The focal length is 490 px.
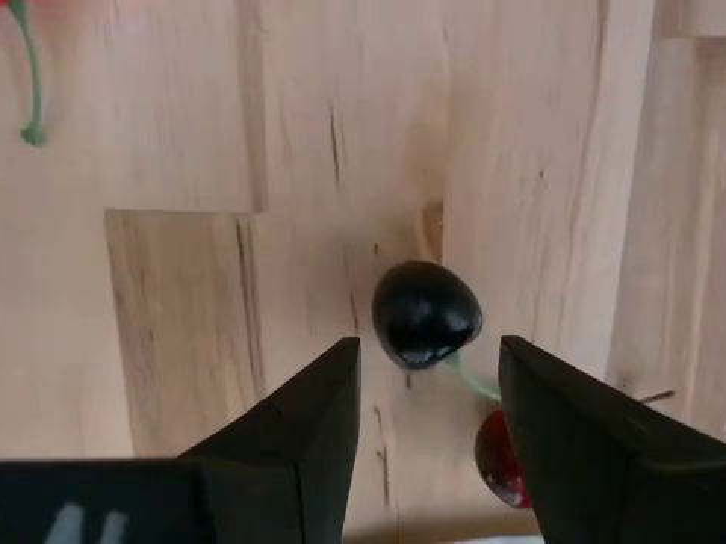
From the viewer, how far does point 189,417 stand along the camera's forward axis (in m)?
0.14

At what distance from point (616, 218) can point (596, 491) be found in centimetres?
7.3

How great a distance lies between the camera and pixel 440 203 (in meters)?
0.12

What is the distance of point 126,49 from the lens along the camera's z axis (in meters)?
0.12

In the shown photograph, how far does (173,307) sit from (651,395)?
5.09 inches

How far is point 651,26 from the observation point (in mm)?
105

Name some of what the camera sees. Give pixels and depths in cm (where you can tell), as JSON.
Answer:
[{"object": "dark berry", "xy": [425, 315], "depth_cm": 10.9}, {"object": "red berry", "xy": [504, 452]}]

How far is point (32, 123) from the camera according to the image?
128 millimetres

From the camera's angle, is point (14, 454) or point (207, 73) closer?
point (207, 73)

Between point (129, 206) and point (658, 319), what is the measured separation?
0.14 m

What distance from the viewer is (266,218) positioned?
127mm

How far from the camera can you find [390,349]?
4.49 inches

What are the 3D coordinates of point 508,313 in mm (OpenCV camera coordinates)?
(38, 11, 124)

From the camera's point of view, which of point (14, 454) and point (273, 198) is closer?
point (273, 198)

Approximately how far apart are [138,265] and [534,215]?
104mm

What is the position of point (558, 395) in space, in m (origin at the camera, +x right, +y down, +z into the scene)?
(0.030, 0.019, 0.074)

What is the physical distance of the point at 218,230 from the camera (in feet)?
0.42
